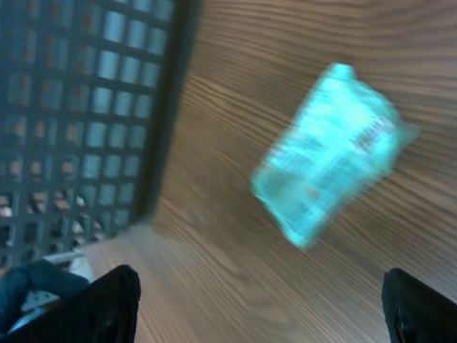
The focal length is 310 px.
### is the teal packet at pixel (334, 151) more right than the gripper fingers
yes

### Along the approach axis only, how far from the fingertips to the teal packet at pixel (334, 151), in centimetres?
13.4 cm along the approach axis.

